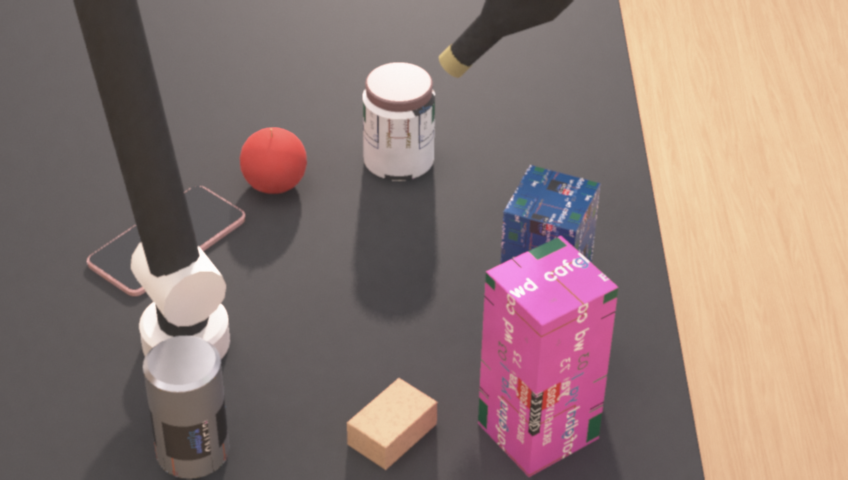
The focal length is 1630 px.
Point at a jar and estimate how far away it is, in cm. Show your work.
Position in the image: (398, 121)
Edges: (398, 63), (398, 180)
Span in pixels = 180 - 63 = 117 px
Actual span: about 12.5 cm
Distance from the camera = focal length * actual span / span in pixels = 1630 * 12.5 / 117 = 174.1 cm
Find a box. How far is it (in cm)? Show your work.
Position in the image: (392, 423)
Edges: (360, 451), (424, 394)
Span in pixels = sqrt((424 - 360)^2 + (451 - 394)^2) = 86 px
Actual span: about 7.9 cm
Distance from the camera = focal length * actual span / span in pixels = 1630 * 7.9 / 86 = 149.7 cm
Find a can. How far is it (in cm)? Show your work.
Position in the image: (187, 406)
Edges: (149, 410), (224, 403)
Span in pixels = sqrt((224 - 149)^2 + (410 - 403)^2) = 75 px
Actual span: about 6.4 cm
Distance from the camera = focal length * actual span / span in pixels = 1630 * 6.4 / 75 = 139.1 cm
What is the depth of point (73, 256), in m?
1.67
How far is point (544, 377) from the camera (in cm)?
138.3
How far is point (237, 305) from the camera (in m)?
1.62
